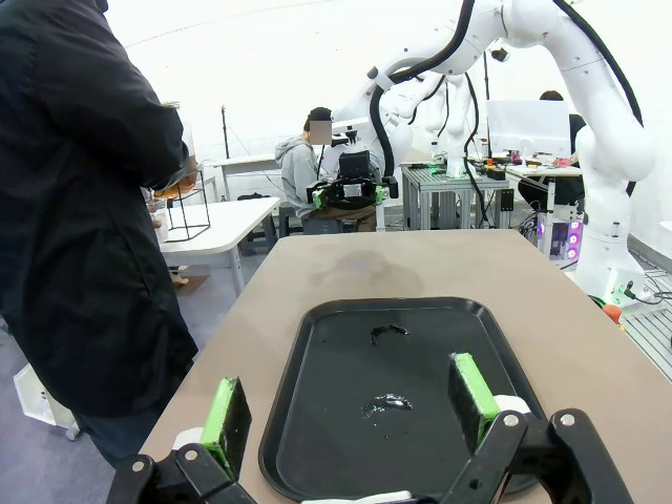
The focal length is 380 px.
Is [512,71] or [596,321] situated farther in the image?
[512,71]

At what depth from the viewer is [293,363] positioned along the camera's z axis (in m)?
0.43

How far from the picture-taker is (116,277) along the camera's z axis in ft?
1.36

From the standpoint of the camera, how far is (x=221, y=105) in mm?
3759

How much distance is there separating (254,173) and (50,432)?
10.028 feet

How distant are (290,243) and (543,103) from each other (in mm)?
2028

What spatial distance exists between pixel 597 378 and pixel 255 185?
3769 millimetres

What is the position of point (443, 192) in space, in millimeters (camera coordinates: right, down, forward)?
(699, -553, 2558)

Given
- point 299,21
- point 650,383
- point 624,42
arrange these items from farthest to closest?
point 299,21, point 624,42, point 650,383

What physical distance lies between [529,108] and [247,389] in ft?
7.96

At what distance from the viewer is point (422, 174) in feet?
8.64

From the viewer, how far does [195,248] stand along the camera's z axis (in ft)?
2.92

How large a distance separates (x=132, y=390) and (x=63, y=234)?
0.725ft

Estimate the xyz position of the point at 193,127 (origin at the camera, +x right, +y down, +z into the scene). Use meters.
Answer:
(-1.701, -1.628, 3.853)

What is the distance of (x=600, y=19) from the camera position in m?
2.47

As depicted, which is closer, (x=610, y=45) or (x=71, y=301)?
(x=71, y=301)

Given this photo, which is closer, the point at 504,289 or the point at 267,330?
the point at 267,330

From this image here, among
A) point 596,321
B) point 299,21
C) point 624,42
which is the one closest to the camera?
point 596,321

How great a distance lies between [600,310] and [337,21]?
395.8 cm

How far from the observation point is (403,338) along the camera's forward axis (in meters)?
0.49

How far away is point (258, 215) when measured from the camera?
1141 mm

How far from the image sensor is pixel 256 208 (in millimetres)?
1239

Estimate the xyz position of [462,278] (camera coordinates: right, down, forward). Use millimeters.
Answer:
(211, 13, 652)
